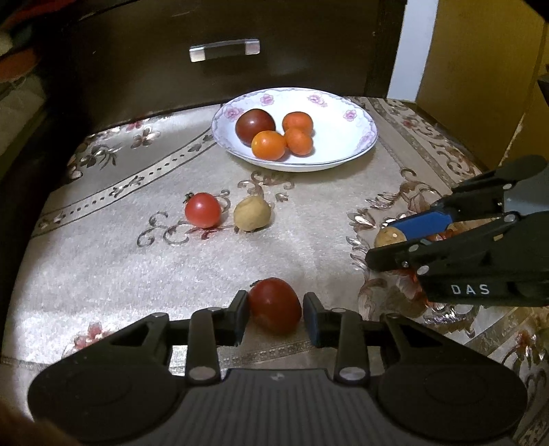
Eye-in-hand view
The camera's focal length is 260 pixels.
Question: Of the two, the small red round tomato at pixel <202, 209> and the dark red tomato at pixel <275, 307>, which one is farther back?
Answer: small red round tomato

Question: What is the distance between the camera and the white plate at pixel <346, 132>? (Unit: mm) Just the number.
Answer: 282

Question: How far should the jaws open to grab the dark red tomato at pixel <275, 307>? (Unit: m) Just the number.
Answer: 0.027

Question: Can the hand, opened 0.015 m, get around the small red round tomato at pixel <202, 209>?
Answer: no

